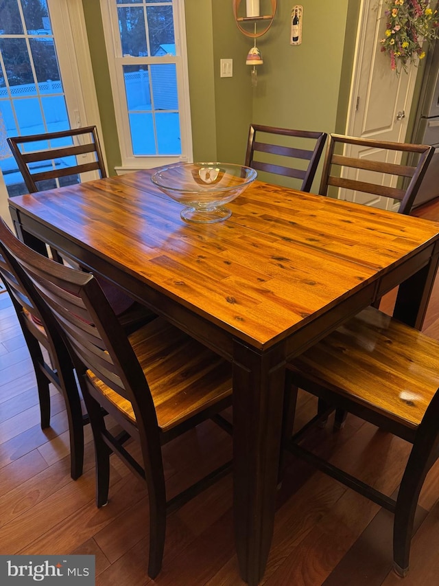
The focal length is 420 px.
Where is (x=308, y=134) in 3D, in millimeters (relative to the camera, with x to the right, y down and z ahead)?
(425, -757, 2002)

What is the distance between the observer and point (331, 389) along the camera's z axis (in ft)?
3.95

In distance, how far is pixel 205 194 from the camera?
4.85ft

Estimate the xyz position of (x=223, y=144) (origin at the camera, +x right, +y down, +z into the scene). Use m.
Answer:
(0.04, -1.19, 3.37)

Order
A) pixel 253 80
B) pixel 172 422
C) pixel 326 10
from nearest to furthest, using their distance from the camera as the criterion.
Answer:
1. pixel 172 422
2. pixel 326 10
3. pixel 253 80

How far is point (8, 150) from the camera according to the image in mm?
2809

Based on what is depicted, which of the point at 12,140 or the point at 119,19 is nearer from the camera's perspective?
the point at 12,140

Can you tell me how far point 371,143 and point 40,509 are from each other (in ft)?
6.19

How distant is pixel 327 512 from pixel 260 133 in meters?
2.94

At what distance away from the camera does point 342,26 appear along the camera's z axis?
2.75 metres

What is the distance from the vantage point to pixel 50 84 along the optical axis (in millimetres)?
2928

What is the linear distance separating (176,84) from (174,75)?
0.06 meters

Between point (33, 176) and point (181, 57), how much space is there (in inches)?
63.0

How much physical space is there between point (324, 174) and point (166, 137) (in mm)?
1724

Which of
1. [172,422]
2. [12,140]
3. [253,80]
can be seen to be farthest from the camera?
[253,80]

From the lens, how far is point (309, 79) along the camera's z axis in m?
3.05

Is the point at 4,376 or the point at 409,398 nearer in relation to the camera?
the point at 409,398

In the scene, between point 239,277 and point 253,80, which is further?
point 253,80

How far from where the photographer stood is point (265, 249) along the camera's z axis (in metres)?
1.30

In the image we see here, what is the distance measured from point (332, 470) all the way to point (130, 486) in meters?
0.73

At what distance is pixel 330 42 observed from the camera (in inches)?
112

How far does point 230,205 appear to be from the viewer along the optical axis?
1.72 meters

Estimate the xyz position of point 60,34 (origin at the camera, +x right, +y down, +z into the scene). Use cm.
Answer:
(-108, -175, 284)
